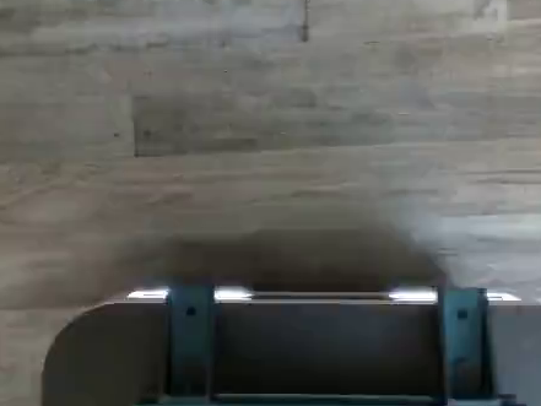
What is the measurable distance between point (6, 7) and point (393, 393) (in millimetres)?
716

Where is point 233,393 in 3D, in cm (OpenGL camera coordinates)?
(-3.2, -16.7, -65.4)

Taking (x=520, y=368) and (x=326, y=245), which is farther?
(x=326, y=245)

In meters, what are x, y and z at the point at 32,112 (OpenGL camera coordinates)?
(-0.319, 0.122, -0.995)

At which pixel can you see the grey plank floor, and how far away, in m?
[261,128], 0.985 m

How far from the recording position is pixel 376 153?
0.981 metres

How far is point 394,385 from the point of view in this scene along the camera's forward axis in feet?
2.153

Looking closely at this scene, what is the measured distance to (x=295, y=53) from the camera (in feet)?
3.229

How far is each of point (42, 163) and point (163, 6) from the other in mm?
266

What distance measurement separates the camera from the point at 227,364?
66.0 centimetres

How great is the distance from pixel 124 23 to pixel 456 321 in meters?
0.606

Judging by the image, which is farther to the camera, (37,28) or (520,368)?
(37,28)

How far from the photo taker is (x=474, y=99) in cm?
97.9

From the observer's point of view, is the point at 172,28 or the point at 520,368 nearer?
the point at 520,368

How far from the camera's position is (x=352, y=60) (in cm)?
98.2

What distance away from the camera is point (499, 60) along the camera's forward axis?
3.210ft

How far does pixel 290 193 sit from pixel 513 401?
1.452 feet

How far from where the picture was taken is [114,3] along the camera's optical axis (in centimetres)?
99.2
